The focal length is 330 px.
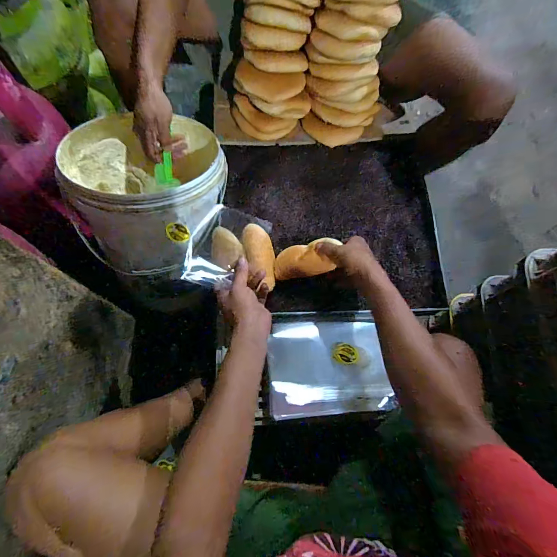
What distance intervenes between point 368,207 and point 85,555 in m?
0.712

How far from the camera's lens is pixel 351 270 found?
560mm

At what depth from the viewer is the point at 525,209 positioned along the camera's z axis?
1074 mm

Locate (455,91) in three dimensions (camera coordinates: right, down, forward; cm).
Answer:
(35.2, -37.3, 65.9)

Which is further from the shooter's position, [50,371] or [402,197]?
[402,197]

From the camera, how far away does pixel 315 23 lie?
2.104 ft

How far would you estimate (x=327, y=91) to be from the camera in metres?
0.698

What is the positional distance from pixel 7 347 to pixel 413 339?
50.8cm

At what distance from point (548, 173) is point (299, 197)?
973mm

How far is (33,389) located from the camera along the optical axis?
0.433m

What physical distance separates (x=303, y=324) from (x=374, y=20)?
1.870 feet

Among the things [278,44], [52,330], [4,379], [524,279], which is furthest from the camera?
[278,44]

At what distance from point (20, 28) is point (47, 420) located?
2.444 feet

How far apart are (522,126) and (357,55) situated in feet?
2.978

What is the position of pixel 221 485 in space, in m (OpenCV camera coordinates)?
(-0.065, 0.236, 0.379)

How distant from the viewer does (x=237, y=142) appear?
761mm

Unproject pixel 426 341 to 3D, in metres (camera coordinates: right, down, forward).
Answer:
(0.203, 0.086, 0.454)

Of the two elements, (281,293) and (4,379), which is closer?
(4,379)

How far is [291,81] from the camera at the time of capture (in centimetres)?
70.0

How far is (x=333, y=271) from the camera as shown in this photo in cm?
61.6

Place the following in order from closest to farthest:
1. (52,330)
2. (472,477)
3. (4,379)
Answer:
(472,477) → (4,379) → (52,330)

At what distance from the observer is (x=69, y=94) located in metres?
0.776

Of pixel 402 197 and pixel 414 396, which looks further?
pixel 402 197
